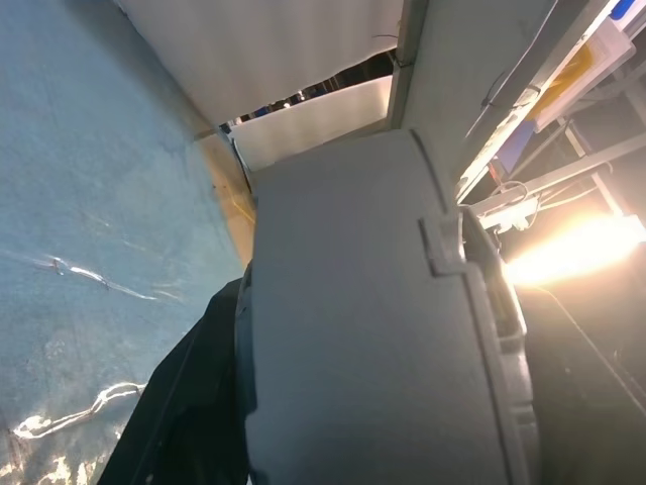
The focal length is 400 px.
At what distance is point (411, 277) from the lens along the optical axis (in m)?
0.06

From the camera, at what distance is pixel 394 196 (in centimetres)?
6.9

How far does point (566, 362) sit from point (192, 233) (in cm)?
46.5

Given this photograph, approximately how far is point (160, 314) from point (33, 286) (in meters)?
0.12

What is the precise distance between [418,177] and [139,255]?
0.30m

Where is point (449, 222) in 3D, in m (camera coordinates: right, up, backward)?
(0.021, 0.004, -0.066)

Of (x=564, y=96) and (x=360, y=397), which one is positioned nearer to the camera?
(x=360, y=397)

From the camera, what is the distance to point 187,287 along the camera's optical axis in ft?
1.28

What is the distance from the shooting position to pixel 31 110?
257 mm

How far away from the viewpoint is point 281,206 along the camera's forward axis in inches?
2.80

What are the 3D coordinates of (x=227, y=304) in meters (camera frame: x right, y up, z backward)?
(-0.020, -0.011, -0.081)

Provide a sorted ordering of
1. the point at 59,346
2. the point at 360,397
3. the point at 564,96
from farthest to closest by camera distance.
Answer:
1. the point at 564,96
2. the point at 59,346
3. the point at 360,397

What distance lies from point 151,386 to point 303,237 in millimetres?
36

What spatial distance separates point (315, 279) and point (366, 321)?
0.01 metres

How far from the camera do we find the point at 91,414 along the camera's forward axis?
0.19 metres

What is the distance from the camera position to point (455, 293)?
6.1 centimetres

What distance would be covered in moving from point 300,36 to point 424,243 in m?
0.87

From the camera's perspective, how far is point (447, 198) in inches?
2.67

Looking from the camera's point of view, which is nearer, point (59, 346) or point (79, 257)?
point (59, 346)

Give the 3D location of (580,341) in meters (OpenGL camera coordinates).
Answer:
(0.043, -0.015, -0.066)

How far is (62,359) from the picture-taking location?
0.618ft

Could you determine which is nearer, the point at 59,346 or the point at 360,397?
the point at 360,397

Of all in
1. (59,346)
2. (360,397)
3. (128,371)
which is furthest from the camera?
(128,371)
